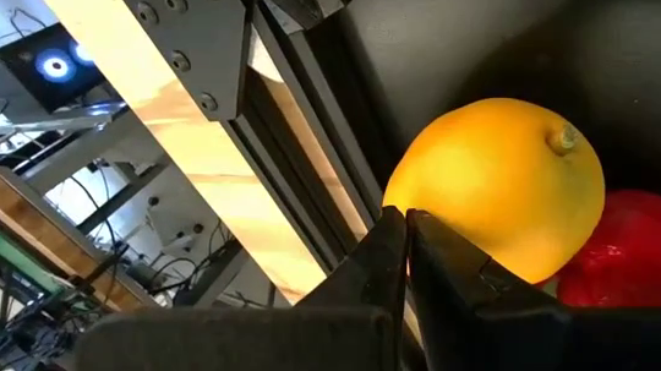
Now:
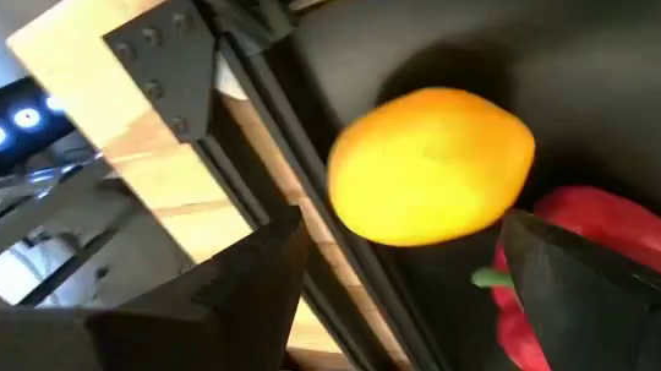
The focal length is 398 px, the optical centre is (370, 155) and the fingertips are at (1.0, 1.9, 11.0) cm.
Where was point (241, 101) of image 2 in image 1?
[276, 82]
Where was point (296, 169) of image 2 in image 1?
[333, 159]
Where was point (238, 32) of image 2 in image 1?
[273, 4]
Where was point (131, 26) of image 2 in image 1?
out of view
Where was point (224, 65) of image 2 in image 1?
[257, 40]
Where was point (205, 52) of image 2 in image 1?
[235, 22]
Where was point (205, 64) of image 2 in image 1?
[235, 36]
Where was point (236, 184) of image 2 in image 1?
[267, 166]
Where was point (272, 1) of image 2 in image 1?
out of view
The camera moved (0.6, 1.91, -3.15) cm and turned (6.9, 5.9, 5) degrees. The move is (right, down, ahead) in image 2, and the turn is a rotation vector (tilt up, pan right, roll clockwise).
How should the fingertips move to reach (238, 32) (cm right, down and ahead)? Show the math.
In image 1: (273, 4)
Lens distortion: small
Without the rotation = (273, 4) rotated by (-6.9, -5.9, -5) degrees = (222, 63)
Shift in y = 63 − 32 = 31 px
Pixels from centre = 63 − 155 = -92 px
Depth = (focal length × move down − pixels from centre × move ahead) / shift = (398 × 1.91 − (-92) × (-3.15)) / 31 = (760.18 − 289.8) / 31 = 470.38 / 31 = 15.2 cm
Right of the camera = (x − centre x) × depth / focal length = (238 − 370) × 15.2 / 398 = -5.0 cm
Down from the camera = (y − centre y) × depth / focal length = (32 − 155) × 15.2 / 398 = -4.7 cm
Offset = (right, down, depth) − fingertips = (-5.0, -4.7, 15.2) − (1.0, 1.9, 11.0) = (-6.0, -6.6, 4.2) cm
Between the fingers? no
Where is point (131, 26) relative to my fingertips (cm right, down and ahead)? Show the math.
In image 1: out of view, so can't triangulate
Estimated depth ≈ 16.7 cm
Right of the camera ≈ -10.2 cm
Down from the camera ≈ -5.5 cm
Offset = (right, down, depth) − fingertips = (-10.2, -5.5, 16.7) − (1.0, 1.9, 11.0) = (-11.2, -7.4, 5.7) cm
Between the fingers? no
